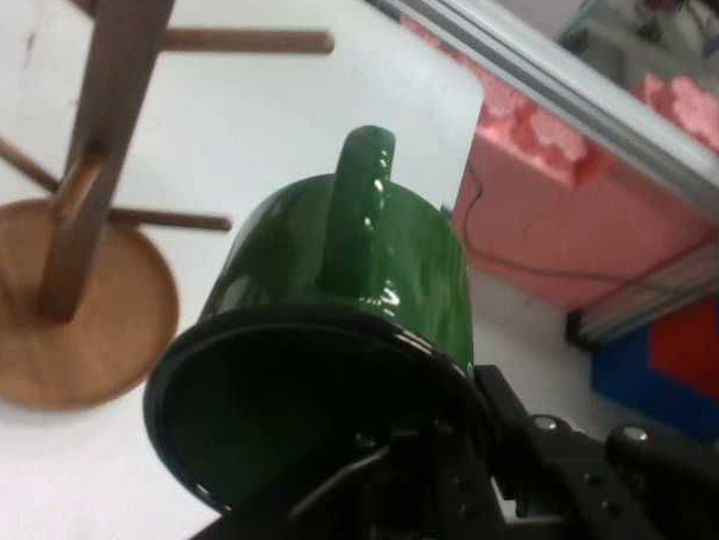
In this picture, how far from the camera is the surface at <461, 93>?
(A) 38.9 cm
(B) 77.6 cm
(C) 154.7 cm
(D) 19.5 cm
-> (B) 77.6 cm
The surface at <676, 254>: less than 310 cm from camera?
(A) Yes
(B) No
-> (A) Yes
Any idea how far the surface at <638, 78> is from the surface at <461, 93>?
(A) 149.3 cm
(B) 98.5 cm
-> (A) 149.3 cm
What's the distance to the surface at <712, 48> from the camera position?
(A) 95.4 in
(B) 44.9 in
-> (A) 95.4 in
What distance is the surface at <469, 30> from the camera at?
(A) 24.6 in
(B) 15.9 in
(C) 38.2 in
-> (C) 38.2 in
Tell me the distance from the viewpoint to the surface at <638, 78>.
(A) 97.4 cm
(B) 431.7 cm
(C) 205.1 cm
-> (C) 205.1 cm
